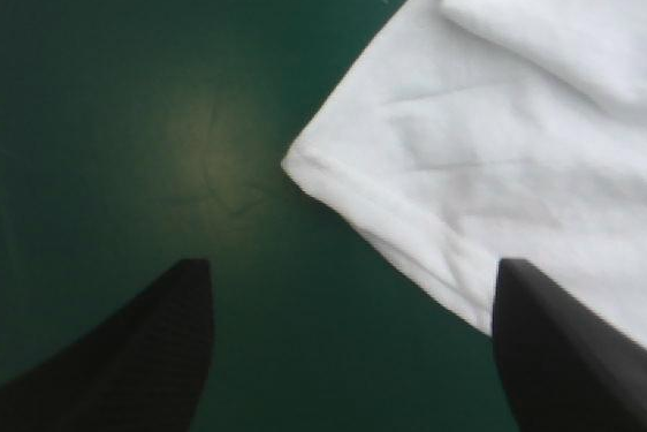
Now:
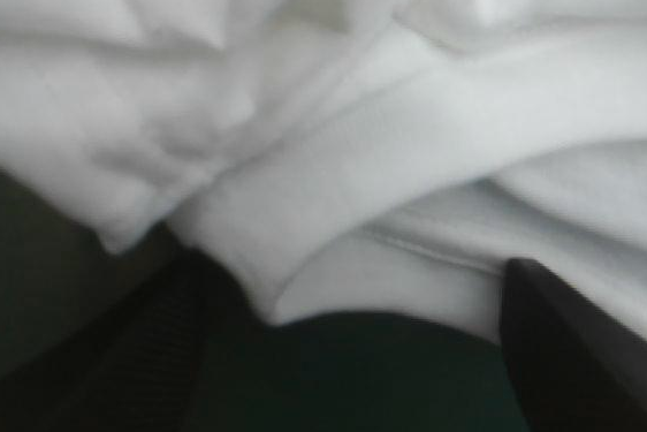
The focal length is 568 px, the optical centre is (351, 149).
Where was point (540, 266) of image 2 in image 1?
on the gripper
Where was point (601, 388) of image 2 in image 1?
on the gripper
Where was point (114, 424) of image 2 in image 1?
on the gripper
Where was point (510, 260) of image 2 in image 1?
on the gripper
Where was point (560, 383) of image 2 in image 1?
on the gripper
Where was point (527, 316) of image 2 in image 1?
on the gripper
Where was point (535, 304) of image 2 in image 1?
on the gripper
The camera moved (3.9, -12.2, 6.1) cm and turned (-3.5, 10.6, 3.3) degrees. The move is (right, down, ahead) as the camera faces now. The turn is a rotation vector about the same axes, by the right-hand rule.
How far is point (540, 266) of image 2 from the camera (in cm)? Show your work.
Same point in image 1: it moves with the camera, so can't triangulate
Depth ≈ 11.1 cm
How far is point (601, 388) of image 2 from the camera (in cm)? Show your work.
Same point in image 1: it moves with the camera, so can't triangulate
Depth ≈ 7.8 cm
